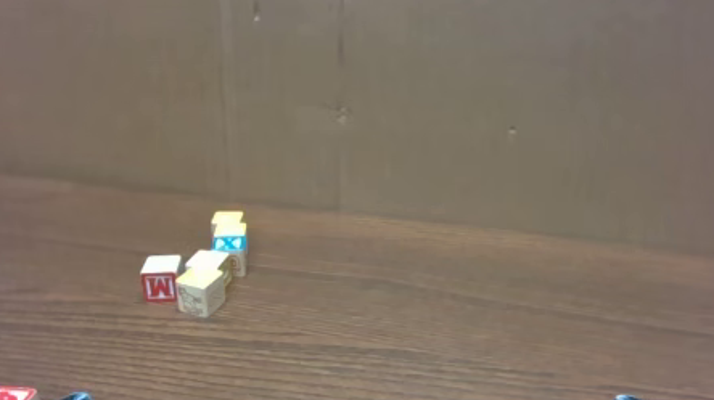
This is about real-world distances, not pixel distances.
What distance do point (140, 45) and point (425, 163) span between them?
0.38 m

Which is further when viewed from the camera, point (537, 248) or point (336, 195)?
point (336, 195)

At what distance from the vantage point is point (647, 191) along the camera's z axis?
56.9 centimetres

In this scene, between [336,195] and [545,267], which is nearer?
[545,267]

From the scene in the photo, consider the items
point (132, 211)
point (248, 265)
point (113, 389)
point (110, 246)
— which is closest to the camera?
point (113, 389)

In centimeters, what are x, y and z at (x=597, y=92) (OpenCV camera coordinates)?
(24.7, -11.0, 54.6)

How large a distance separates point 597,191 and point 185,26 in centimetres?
50.7

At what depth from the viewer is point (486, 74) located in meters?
0.56

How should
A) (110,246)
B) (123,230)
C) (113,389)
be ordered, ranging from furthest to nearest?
(123,230), (110,246), (113,389)

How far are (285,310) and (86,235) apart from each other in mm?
280

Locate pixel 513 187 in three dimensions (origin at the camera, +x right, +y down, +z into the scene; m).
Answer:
(0.178, -0.014, 0.599)

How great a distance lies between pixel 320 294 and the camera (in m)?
0.47

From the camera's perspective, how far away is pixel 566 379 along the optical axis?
1.229 ft

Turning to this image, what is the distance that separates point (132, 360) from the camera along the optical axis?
37.9cm

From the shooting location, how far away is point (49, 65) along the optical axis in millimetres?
686

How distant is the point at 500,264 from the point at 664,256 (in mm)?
189

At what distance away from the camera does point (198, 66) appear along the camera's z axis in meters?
0.63

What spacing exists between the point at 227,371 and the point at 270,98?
0.35m

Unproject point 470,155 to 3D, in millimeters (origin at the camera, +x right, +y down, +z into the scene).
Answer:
(128, -50, 598)

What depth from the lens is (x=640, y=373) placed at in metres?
0.38

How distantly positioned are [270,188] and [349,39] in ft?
0.69

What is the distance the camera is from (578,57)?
538mm
